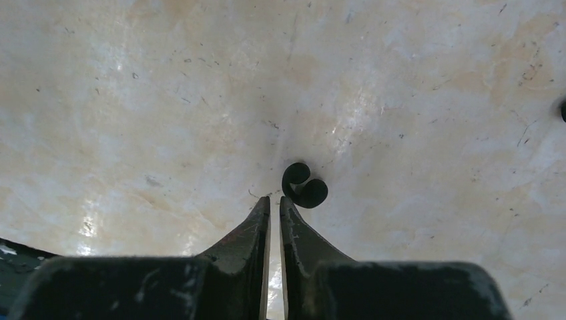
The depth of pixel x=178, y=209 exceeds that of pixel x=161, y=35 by 3.6 cm.
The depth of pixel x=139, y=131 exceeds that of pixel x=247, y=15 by 2.2 cm.
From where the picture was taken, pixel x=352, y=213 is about 17.4 cm away.
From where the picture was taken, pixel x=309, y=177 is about 16.6 cm away.
